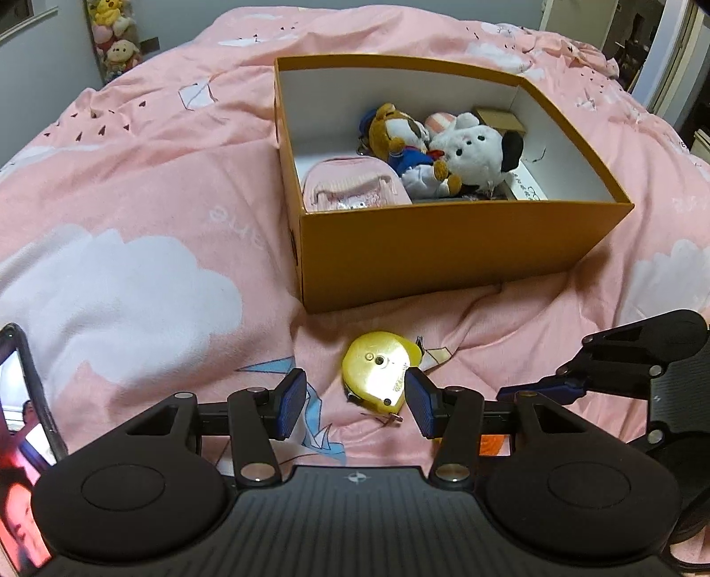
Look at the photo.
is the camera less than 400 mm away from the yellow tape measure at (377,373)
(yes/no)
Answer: yes
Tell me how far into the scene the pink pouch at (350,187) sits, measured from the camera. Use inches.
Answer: 9.2 in
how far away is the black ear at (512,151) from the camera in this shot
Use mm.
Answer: 280 mm
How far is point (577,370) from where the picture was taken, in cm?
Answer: 15.6 cm
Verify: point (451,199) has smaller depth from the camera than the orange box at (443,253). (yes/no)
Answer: no
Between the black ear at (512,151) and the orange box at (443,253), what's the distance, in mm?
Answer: 168 mm
